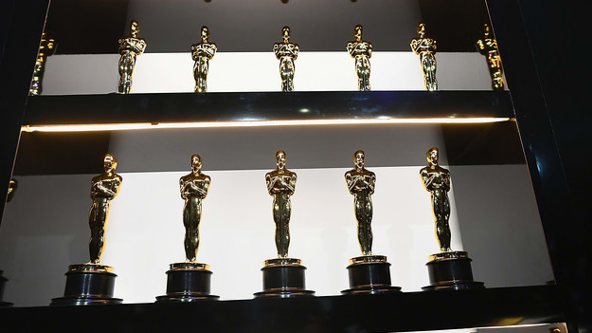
What's the z-distance of the oscar statuette at [93, 271] from the camera?
Answer:
Looks like 1.4 metres.
What's the camera's distance to the illuminated light strip?
Answer:
Close to 1.4 metres.
Checking: how far is point [19, 51] from my camera right now?
Answer:
About 1.4 metres.
Which is closer to the camera if you compare point [251, 56] and the dark shelf edge at [261, 105]?
Answer:
The dark shelf edge at [261, 105].
